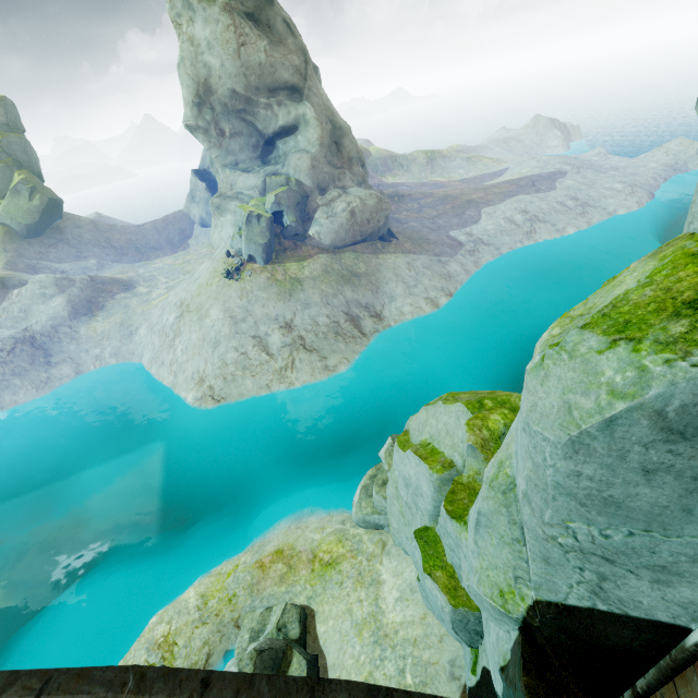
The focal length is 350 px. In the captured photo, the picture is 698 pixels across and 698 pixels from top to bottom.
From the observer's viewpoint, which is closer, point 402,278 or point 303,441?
point 303,441

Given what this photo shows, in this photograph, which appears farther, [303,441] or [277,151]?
[277,151]

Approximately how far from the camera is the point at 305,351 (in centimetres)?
2695

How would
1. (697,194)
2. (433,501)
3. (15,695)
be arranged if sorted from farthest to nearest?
(433,501) > (697,194) > (15,695)

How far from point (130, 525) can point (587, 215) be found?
53.4 metres

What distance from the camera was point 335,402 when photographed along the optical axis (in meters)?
25.5

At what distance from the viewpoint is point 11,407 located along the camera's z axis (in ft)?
101

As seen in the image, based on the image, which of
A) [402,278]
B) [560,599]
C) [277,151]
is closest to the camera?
[560,599]

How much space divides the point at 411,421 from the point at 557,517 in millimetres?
8856

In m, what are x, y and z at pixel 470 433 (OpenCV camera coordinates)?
(2.30, 1.60, 6.59)

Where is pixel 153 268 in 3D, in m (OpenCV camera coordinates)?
(-27.35, -11.20, 48.75)

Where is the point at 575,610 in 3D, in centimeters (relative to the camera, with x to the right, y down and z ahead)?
(247, 285, 381)

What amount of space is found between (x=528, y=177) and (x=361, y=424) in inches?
1738

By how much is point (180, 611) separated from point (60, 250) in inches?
2107

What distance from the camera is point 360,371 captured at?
1049 inches

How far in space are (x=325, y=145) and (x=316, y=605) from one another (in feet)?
117

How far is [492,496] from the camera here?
4.68m

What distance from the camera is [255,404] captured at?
25.8 m

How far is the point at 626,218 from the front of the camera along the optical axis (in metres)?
40.1

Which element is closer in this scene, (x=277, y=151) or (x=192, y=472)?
(x=192, y=472)

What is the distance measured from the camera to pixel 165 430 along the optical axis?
88.4ft

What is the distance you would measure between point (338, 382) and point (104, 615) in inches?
691

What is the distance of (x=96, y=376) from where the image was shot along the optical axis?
1314 inches
